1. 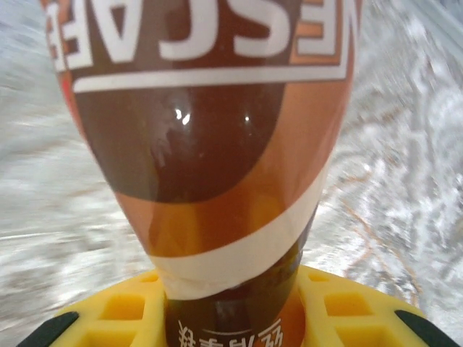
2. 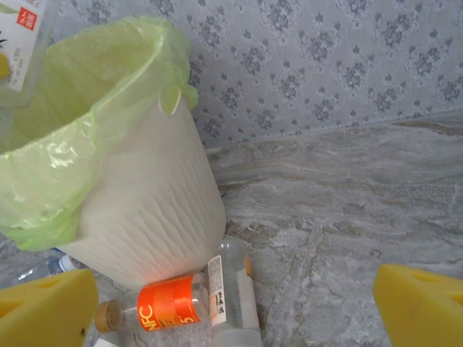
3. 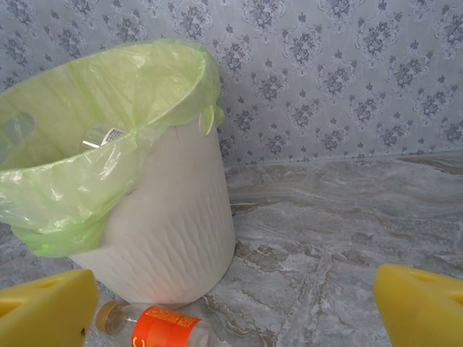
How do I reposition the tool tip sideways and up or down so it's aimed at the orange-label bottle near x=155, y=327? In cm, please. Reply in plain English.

The gripper is lined up with the orange-label bottle near x=155, y=327 once it moves 9.2 centimeters to the left and 23.9 centimeters down.

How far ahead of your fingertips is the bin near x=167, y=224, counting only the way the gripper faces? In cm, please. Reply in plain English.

The approach-axis offset between the TCP and the bin near x=167, y=224 is 16.8 centimeters.

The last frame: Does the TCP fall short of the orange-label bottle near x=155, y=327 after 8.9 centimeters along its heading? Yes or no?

yes

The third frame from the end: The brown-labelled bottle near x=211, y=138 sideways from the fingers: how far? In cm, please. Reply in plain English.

Measured sideways from the fingers, the position of the brown-labelled bottle near x=211, y=138 is 0.5 centimeters to the left.

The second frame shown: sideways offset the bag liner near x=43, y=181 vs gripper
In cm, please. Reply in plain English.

The lateral offset of the bag liner near x=43, y=181 from the gripper fingertips is 14.2 centimeters to the left.

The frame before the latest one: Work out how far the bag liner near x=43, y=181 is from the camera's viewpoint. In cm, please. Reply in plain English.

The estimated depth of the bag liner near x=43, y=181 from the camera is 20.9 centimeters.

